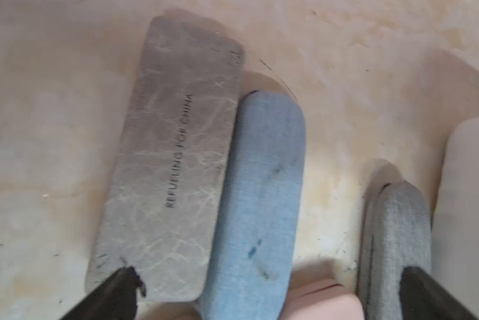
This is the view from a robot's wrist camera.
Looking down from my wrist, is the flat grey case @ 166,154 off to my left?
Yes.
How much more forward travel do the fingers need to be level with the loose blue case @ 256,212? In inches, please.
3.2 inches.
At what distance from the camera does the flat grey case @ 166,154 appear? In inches, please.
6.9 inches.
